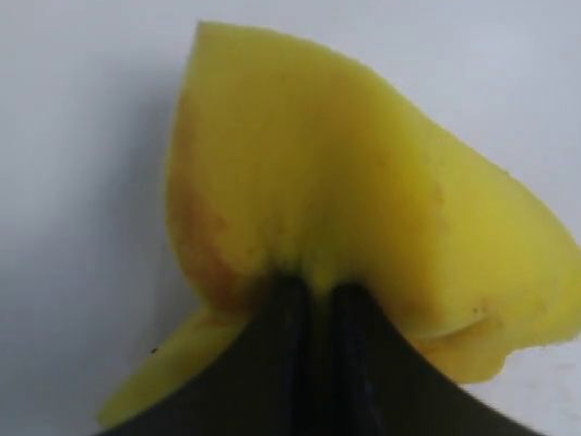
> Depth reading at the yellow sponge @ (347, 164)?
Around 12.9 centimetres.
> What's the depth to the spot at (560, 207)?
17.7 centimetres or so.
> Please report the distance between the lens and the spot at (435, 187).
It's 13.5 centimetres away.
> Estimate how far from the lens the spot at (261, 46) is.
13.5 centimetres.
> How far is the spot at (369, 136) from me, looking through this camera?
It's about 13.1 centimetres away.
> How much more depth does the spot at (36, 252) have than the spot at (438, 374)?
I'd say 11.0 centimetres.
